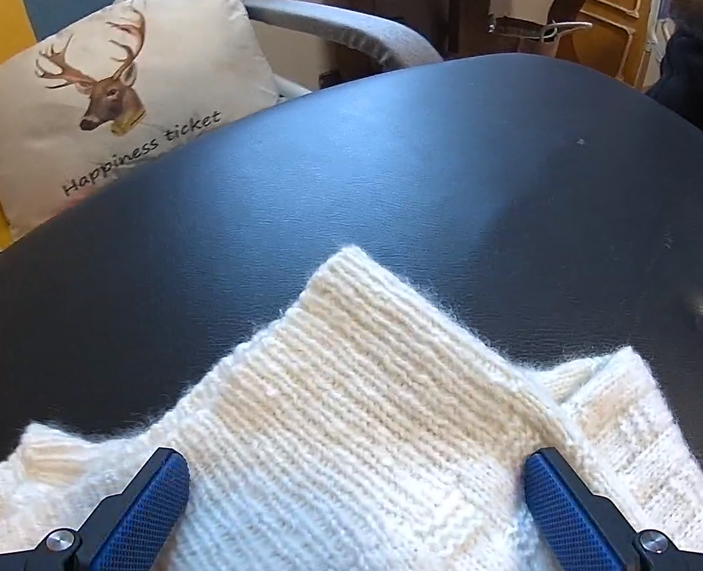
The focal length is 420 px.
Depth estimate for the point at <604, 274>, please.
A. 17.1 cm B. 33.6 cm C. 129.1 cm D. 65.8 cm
A
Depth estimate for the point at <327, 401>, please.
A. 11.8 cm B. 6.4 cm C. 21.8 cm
A
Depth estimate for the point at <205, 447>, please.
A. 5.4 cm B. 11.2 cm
B
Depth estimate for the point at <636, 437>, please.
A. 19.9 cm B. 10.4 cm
B
